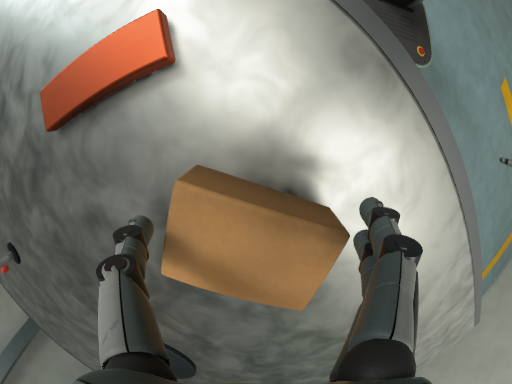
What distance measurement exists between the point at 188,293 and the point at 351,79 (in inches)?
10.49

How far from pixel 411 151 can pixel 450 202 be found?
0.327ft

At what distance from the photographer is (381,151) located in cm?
16.0

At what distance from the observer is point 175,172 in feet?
0.552

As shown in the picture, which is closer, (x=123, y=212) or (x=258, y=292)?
(x=258, y=292)

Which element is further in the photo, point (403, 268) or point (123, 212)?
point (123, 212)

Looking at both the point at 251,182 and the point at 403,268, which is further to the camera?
the point at 251,182

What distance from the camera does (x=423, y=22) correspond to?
1.672 ft

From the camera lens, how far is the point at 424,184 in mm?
169

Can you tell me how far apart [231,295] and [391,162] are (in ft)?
0.580

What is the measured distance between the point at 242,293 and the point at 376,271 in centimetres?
11.2

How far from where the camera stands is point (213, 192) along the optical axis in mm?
122

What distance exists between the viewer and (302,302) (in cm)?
15.0

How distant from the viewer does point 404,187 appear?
17.1 centimetres

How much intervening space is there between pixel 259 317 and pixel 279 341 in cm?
6.8

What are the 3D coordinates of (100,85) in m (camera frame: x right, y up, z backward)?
(-0.128, 0.087, -0.125)

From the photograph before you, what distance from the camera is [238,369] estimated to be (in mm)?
281

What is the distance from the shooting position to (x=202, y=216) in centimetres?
12.6

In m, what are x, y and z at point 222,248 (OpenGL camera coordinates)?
(-0.022, -0.037, -0.133)

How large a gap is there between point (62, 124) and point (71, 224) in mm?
121

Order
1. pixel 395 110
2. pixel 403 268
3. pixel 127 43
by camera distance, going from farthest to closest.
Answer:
pixel 395 110
pixel 127 43
pixel 403 268

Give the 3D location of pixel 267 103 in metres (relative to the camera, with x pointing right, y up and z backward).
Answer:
(0.009, 0.067, -0.150)

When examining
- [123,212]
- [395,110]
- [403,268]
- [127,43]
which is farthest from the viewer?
[123,212]
